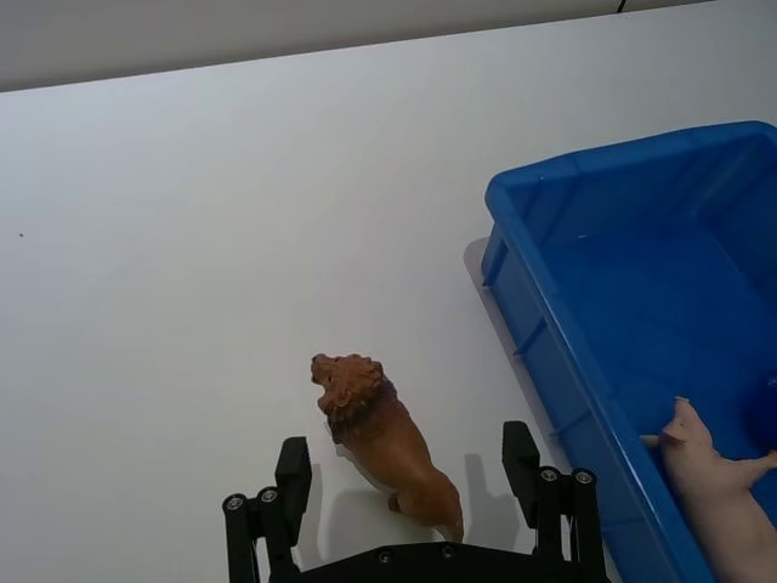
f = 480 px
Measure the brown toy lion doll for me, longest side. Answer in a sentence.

The length of the brown toy lion doll is about 3.3 inches.

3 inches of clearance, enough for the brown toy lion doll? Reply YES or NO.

YES

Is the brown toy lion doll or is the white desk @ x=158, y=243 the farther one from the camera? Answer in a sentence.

Between the brown toy lion doll and the white desk, the more distant from the lens is the white desk.

